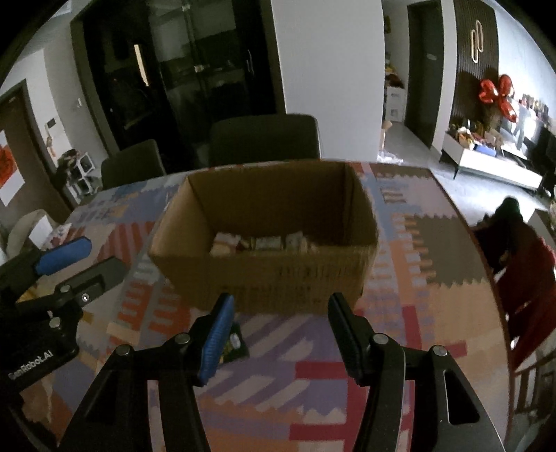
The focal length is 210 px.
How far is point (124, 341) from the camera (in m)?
0.270
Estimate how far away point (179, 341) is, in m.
0.070
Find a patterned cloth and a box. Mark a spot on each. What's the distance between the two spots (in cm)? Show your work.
Patterned cloth: pixel (288, 397), depth: about 21.3 cm
Box: pixel (321, 200), depth: about 30.5 cm
Offset across the image: about 25.8 cm
Depth offset = 30.5 - 21.3 = 9.2 cm
Total distance = sqrt(offset across the image^2 + depth offset^2) = sqrt(25.8^2 + 9.2^2) = 27.4 cm
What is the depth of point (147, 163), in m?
0.686
